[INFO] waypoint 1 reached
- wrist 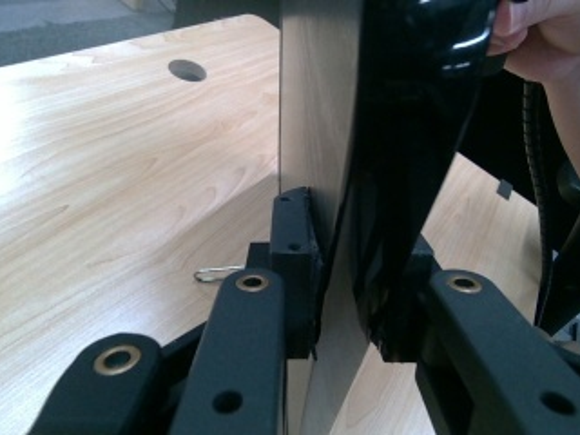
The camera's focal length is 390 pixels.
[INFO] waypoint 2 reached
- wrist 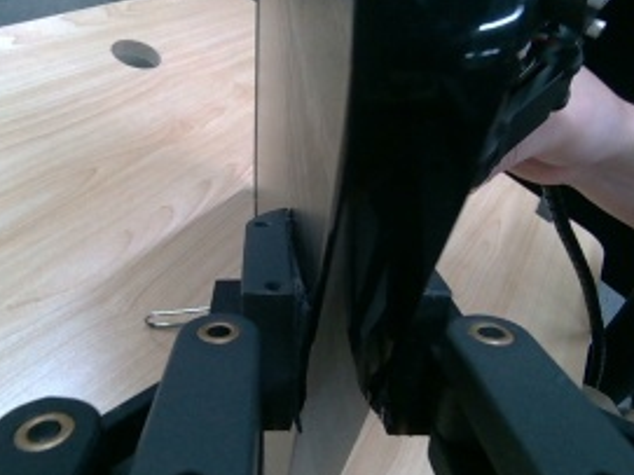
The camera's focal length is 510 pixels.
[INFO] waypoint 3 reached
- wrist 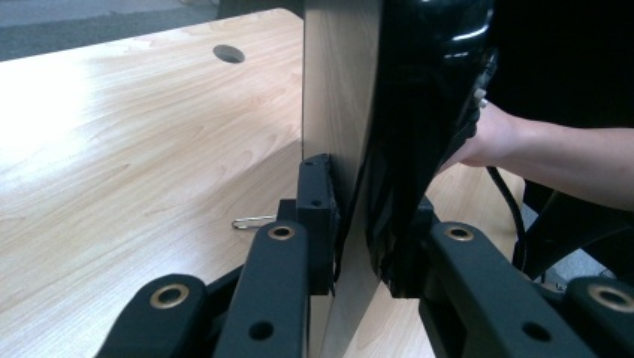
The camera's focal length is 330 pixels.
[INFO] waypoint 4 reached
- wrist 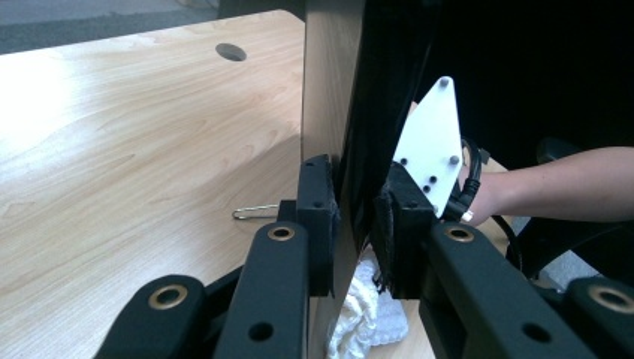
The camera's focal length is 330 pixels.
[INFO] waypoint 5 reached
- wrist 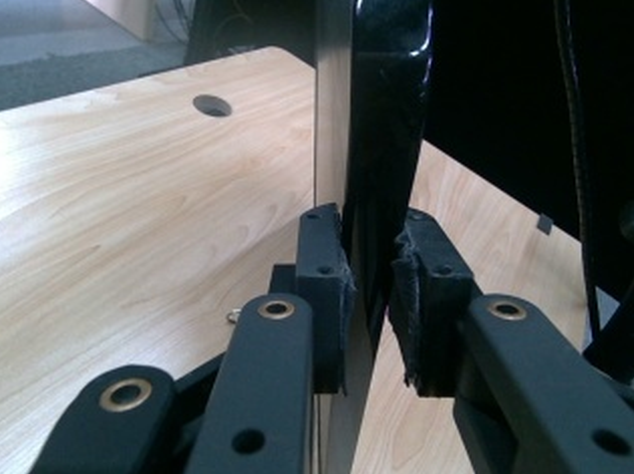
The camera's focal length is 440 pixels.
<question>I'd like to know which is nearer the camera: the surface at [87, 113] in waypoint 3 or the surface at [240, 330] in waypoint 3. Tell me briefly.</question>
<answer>Pretty sure it's the surface at [240, 330] in waypoint 3.</answer>
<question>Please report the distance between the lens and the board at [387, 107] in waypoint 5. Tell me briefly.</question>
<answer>I'd say 2.9 in.</answer>
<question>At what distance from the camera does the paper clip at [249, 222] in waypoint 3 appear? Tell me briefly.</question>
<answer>13.0 in from the camera.</answer>
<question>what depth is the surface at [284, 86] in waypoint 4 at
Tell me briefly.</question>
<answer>Its depth is about 20.3 in.</answer>
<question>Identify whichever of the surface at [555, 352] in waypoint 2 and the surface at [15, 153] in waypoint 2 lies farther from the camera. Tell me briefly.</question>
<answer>The surface at [555, 352] in waypoint 2 is farther.</answer>
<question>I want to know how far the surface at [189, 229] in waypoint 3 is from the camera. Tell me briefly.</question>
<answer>Its depth is about 12.0 in.</answer>
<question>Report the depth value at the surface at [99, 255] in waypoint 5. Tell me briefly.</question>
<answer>About 13.6 in.</answer>
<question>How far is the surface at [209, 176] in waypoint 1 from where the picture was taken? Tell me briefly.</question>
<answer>Looks like 15.9 in.</answer>
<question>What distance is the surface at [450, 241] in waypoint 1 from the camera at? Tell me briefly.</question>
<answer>Approximately 18.5 in.</answer>
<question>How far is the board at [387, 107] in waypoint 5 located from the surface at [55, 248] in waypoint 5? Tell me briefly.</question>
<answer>Approximately 13.5 in.</answer>
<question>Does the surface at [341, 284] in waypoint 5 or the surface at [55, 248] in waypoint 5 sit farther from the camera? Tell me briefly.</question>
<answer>The surface at [55, 248] in waypoint 5, I'd say.</answer>
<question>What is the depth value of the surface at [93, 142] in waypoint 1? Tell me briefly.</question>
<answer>15.0 in, roughly.</answer>
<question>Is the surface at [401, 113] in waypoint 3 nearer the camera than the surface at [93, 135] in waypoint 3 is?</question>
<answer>Yep</answer>
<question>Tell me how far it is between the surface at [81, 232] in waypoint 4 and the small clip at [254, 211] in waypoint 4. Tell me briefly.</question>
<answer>That's roughly 5.9 in.</answer>
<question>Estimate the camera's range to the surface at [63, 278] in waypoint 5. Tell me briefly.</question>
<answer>It's roughly 12.7 in from the lens.</answer>
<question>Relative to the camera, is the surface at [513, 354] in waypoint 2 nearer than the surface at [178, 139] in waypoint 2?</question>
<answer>Yep</answer>
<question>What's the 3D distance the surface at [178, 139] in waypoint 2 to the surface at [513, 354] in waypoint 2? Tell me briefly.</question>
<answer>I get 16.2 in.</answer>
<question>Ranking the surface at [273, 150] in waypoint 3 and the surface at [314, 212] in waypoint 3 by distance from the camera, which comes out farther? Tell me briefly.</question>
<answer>Looks like the surface at [273, 150] in waypoint 3.</answer>
